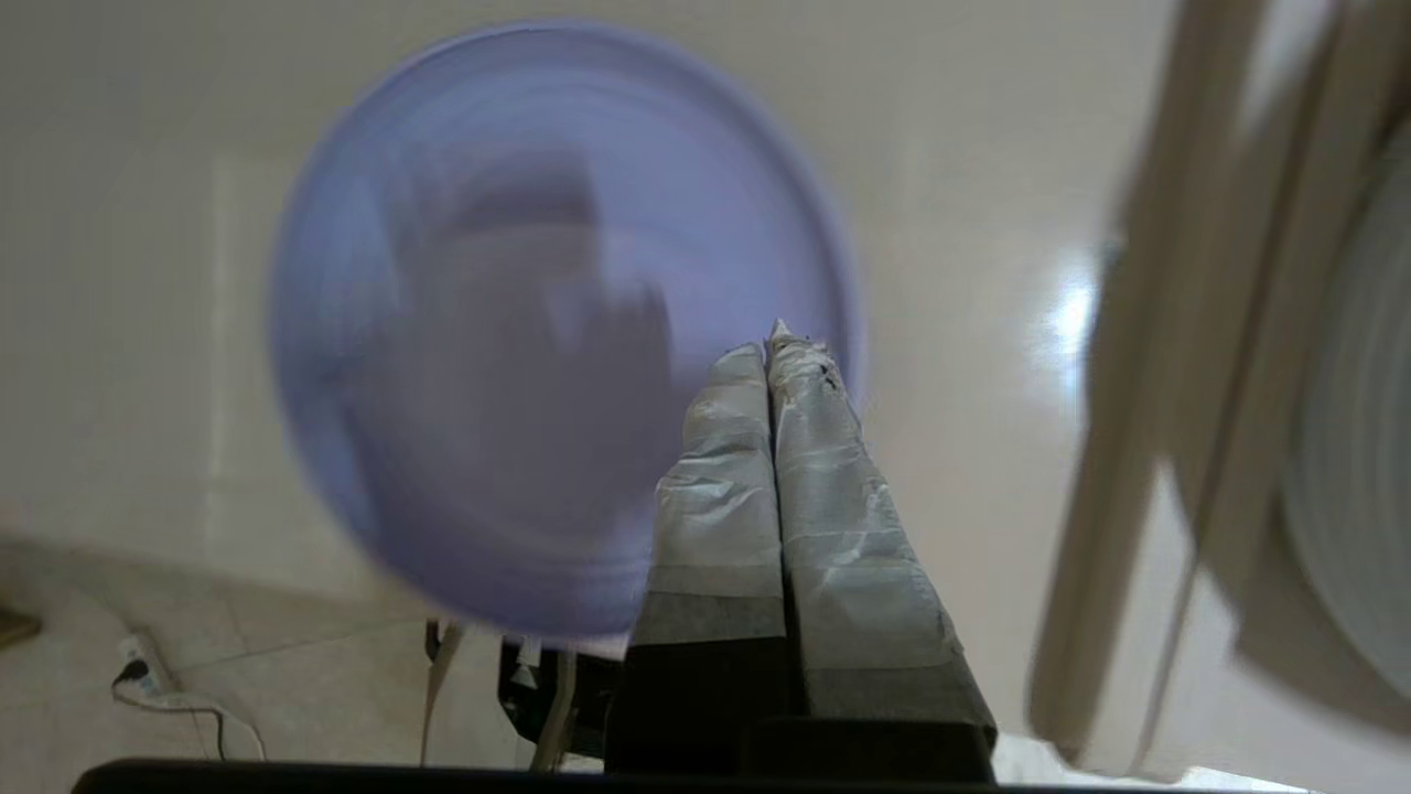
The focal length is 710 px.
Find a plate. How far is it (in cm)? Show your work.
Pixel: (552, 331)
Edge pixels: (348, 527), (743, 97)
Size in the image = √((743 - 348)² + (527 - 97)²) = 584 px
Real size ≈ 19.9 cm
Distance from the camera = focal length · real size / size in the image = 710 · 19.9 / 584 = 24.2 cm
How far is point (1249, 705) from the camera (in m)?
0.23
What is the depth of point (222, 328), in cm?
26.3
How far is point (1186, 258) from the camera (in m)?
0.20
